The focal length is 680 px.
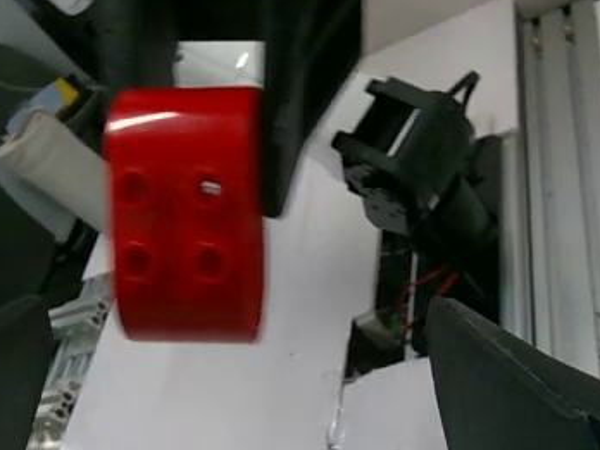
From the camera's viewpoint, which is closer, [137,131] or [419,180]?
[137,131]

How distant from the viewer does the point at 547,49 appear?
0.644m

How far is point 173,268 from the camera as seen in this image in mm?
149

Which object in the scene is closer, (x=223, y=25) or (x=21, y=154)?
(x=223, y=25)

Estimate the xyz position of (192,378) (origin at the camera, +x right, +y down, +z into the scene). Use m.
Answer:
(-0.105, 0.149, 0.651)

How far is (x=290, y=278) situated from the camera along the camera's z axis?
2.133 ft

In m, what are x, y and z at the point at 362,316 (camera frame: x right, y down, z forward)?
(0.051, 0.076, 0.567)

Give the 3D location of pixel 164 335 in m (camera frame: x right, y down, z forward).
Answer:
(-0.031, 0.026, 0.155)

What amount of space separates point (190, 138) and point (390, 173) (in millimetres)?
299

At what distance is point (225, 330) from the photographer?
15.4 centimetres

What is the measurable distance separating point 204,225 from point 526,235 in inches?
16.66

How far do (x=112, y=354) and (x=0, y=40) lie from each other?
2379 mm

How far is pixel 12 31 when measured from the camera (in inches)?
107.16

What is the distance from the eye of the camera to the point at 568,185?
0.530m

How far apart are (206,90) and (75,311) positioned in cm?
74.6

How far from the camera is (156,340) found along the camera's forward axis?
157 millimetres

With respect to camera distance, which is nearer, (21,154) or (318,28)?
(318,28)

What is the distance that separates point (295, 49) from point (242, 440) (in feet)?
1.518

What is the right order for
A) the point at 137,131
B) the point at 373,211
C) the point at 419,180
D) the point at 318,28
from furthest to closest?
the point at 373,211, the point at 419,180, the point at 318,28, the point at 137,131

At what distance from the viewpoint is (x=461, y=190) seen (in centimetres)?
48.7

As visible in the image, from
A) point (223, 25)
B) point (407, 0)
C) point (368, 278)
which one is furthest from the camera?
point (407, 0)

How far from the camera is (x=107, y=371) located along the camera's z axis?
2.460ft

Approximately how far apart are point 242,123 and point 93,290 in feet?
2.481
